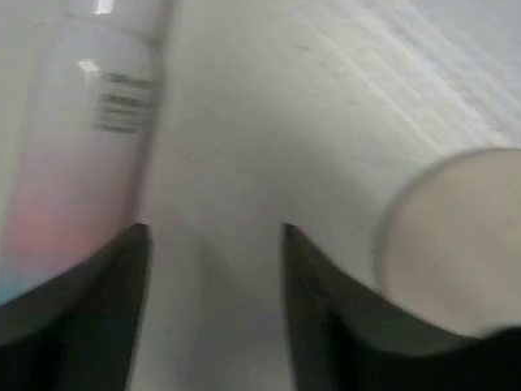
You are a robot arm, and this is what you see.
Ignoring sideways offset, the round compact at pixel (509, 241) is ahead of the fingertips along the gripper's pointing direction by 0.9 inches.
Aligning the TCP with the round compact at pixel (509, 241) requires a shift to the right.
